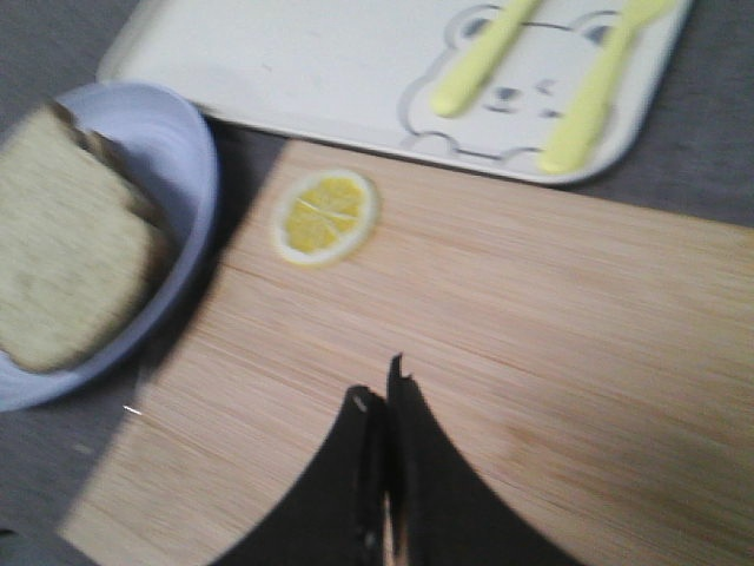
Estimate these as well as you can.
Carrying the plate at pixel (163, 136) to the slice at pixel (325, 217) means a horizontal move to the right in the frame.
the way the wooden cutting board at pixel (574, 330) has to move sideways to be horizontally centred in the shot: left.
Since the wooden cutting board at pixel (574, 330) won't move, the bread at pixel (85, 250) must go to the right in the image to meet it.
toward the plate at pixel (163, 136), the camera-relative depth direction for the wooden cutting board at pixel (574, 330): farther
Considering only the image's vertical axis, the way the slice at pixel (325, 217) lies from the wooden cutting board at pixel (574, 330) is up.
the on-screen vertical direction for getting the bread at pixel (85, 250) to the plate at pixel (163, 136) is up
